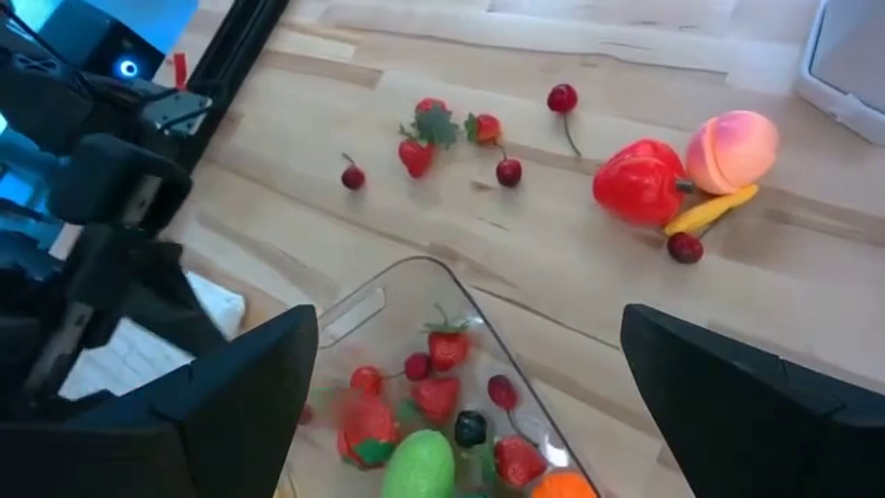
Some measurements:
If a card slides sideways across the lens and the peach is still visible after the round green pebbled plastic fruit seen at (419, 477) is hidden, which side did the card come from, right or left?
left
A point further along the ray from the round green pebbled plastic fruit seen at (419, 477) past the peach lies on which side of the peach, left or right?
right
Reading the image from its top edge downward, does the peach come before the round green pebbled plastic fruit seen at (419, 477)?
yes
